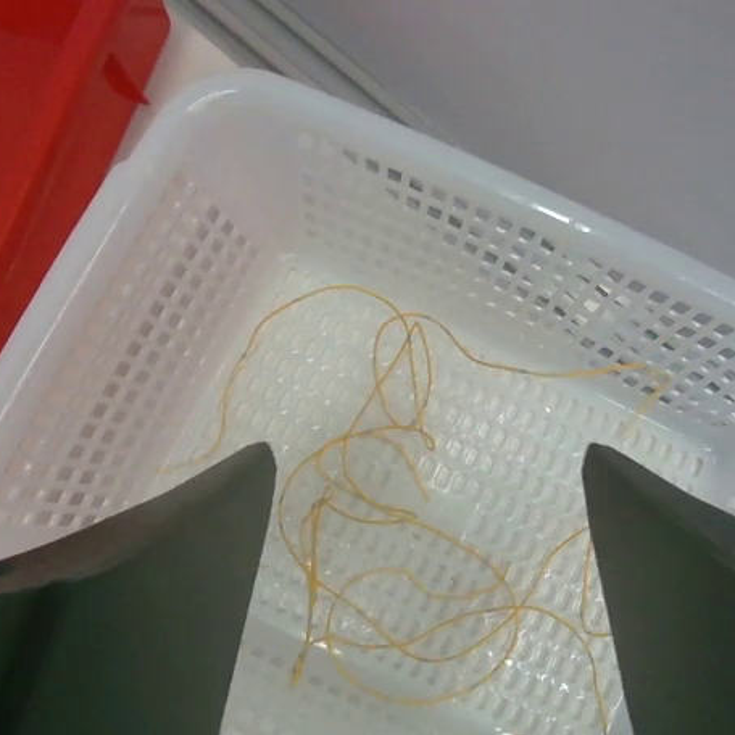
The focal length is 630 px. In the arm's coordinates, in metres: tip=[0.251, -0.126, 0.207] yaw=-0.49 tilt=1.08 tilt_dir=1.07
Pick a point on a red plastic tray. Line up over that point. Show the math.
Red plastic tray: pixel (63, 60)
Going straight down, the gripper lands at: (419, 498)
Gap right in the picture ≈ -0.166 m
Gap up in the picture ≈ 0.197 m
Picture right, in the arm's axes = (cos(yaw), sin(yaw)) = (cos(-0.49), sin(-0.49)) = (0.882, -0.471)
Picture up, in the arm's axes = (-sin(yaw), cos(yaw)) = (0.471, 0.882)
Move = gap right × picture right + gap up × picture up = -0.166 × (0.882, -0.471) + 0.197 × (0.471, 0.882) = (-0.054, 0.252) m
New position = tip + move = (0.251, -0.126) + (-0.054, 0.252) = (0.197, 0.126) m
Length of the move = √((-0.054)² + 0.252²) = 0.258 m
Lined up before the move (within 0.02 m)? 0.258 ≥ 0.02, so no
